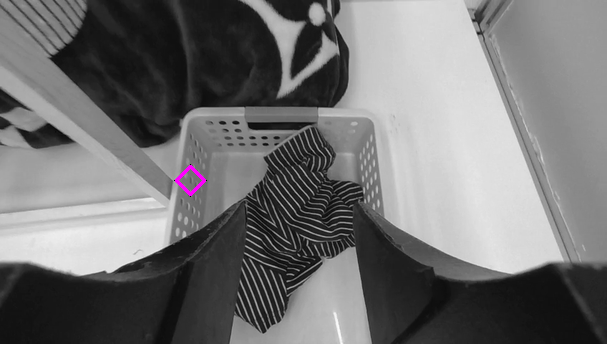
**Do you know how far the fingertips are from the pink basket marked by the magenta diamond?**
21.6 centimetres

